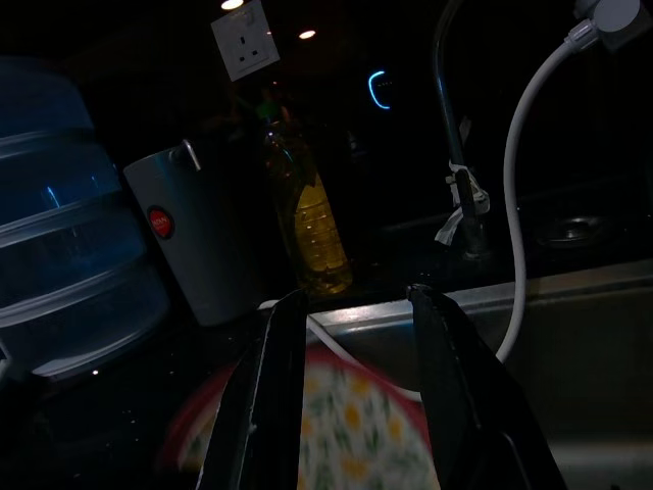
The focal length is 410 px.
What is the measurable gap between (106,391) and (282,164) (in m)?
0.355

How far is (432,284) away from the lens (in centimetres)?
48.8

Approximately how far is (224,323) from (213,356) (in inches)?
3.22

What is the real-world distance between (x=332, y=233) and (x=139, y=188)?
0.874 feet

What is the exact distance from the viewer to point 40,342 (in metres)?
0.584

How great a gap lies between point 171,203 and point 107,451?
0.969 feet

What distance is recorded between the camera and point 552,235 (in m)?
0.464

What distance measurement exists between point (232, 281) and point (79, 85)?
0.416 metres

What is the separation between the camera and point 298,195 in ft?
1.802

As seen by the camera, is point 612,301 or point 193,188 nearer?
point 612,301

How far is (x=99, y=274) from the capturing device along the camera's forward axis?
2.087ft

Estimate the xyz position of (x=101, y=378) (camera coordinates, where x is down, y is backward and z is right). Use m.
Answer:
(0.198, -0.540, -0.302)

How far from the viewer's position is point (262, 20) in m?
0.581

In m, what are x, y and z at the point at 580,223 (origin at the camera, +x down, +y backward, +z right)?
(-0.006, -0.468, 0.283)

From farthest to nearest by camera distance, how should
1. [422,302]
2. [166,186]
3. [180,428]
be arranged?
[166,186] → [180,428] → [422,302]

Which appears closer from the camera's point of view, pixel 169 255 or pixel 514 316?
pixel 514 316

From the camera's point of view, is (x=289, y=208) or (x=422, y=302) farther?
(x=289, y=208)

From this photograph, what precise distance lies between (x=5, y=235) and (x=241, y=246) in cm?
31.4

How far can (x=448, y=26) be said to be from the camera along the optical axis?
1.396 ft

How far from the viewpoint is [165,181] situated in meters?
0.541

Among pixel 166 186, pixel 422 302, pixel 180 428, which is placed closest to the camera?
pixel 422 302

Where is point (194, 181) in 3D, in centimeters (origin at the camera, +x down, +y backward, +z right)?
(-6.3, -54.6, -17.8)

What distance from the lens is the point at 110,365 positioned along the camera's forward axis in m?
0.574
